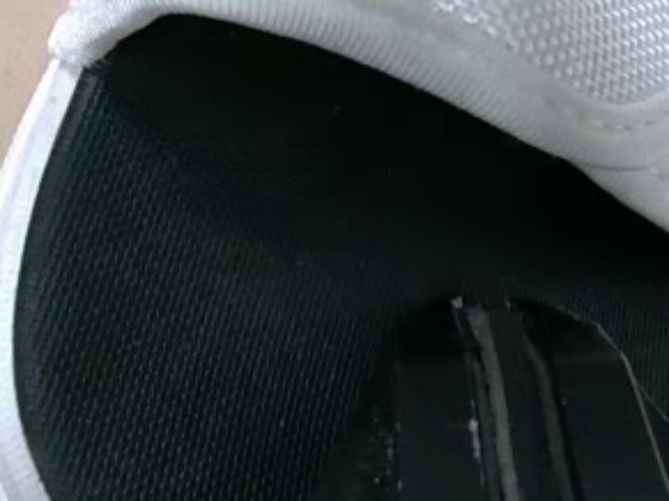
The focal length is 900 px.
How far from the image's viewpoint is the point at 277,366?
87 mm

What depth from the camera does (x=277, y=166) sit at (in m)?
0.09

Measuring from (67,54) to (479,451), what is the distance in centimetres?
5.0

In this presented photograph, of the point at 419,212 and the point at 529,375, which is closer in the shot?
the point at 529,375

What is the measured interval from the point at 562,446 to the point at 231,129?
0.138ft

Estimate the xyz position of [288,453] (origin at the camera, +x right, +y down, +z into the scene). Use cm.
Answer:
(-0.4, 2.0, 8.8)

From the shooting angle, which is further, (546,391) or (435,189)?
(435,189)

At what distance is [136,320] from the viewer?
0.08 meters

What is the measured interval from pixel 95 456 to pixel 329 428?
2.2cm

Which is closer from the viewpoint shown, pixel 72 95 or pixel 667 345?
pixel 72 95

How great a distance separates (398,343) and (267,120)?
25 millimetres

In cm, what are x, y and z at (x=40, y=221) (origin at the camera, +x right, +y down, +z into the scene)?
(-2.5, -0.3, 8.0)

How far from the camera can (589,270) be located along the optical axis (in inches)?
3.99

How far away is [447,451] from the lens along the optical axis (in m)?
0.06

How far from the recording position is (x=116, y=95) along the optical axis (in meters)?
0.08

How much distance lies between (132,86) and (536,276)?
0.05 metres

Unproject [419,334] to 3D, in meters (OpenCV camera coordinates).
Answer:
(0.008, 0.008, 0.082)

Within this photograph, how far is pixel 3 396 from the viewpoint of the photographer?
0.08m

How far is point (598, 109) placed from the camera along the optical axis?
89mm

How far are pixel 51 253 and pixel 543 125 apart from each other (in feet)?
0.15

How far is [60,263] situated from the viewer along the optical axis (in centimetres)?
8.0
